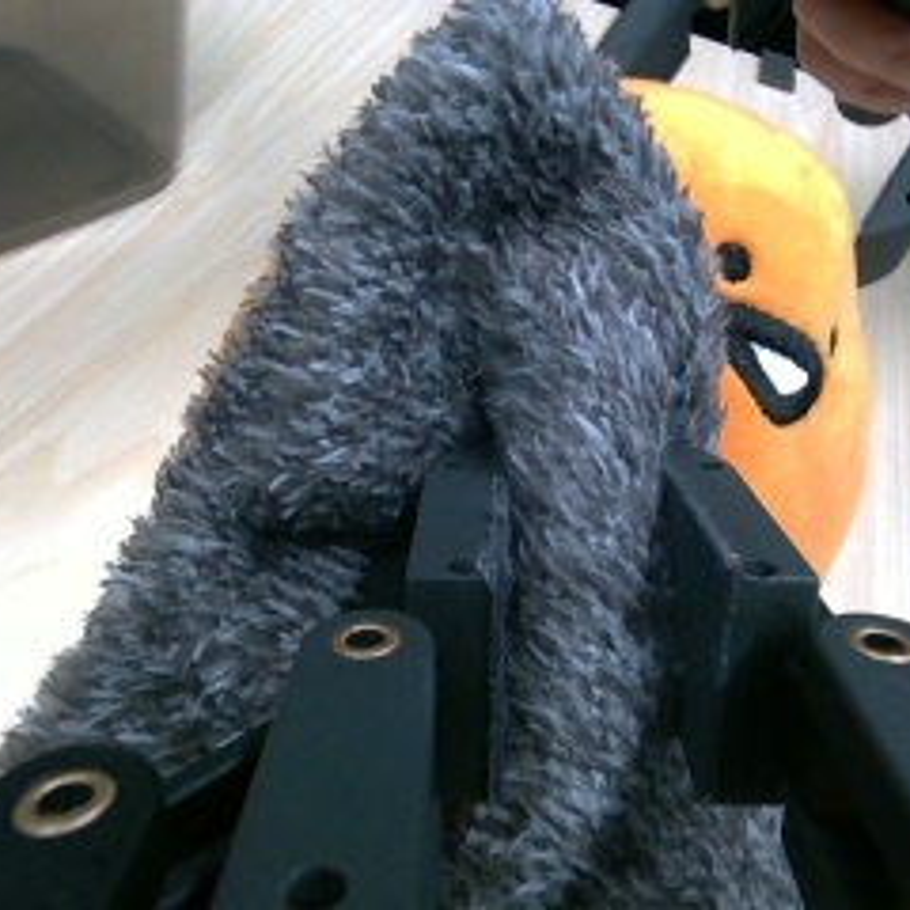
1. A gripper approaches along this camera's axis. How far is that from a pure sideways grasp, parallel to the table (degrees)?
49
